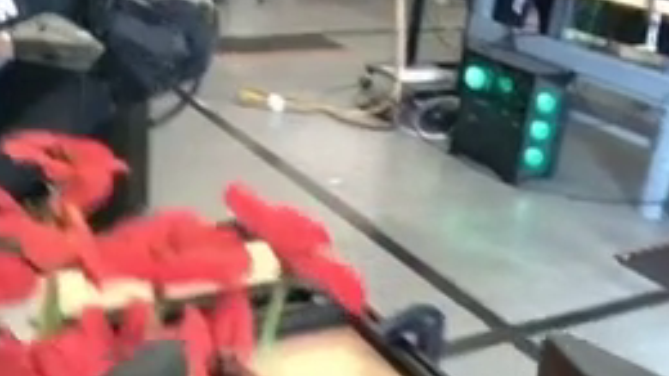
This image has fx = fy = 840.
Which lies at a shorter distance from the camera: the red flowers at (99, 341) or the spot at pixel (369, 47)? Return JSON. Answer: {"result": "red flowers at (99, 341)"}
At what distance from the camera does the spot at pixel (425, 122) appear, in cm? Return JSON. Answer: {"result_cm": 423.4}
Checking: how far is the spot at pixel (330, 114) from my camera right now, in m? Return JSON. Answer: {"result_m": 4.336}
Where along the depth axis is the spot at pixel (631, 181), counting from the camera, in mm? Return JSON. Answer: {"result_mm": 3742}
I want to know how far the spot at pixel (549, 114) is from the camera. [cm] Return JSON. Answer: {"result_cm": 361.9}
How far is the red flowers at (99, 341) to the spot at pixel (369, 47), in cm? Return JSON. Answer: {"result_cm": 527.4}
